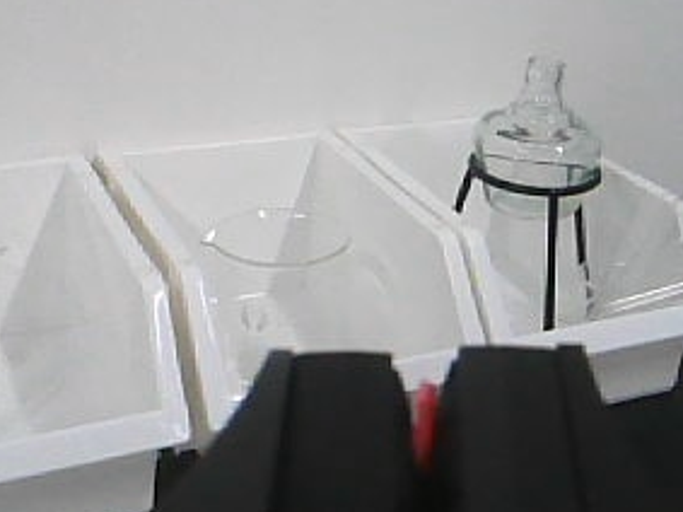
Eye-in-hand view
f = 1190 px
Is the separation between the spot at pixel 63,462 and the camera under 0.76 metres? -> Yes.
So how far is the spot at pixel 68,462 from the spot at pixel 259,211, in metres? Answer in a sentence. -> From the spot at pixel 68,462 to the spot at pixel 259,211 it is 0.212 metres.
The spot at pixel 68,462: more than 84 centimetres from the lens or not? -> No.
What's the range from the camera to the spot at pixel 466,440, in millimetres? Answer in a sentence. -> From the viewpoint of this photo, the spot at pixel 466,440 is 109 millimetres away.
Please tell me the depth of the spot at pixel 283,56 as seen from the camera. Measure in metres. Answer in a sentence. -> The distance from the camera to the spot at pixel 283,56 is 0.760 metres.
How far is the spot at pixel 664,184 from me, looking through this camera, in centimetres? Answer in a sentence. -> The camera is separated from the spot at pixel 664,184 by 94.3 centimetres.
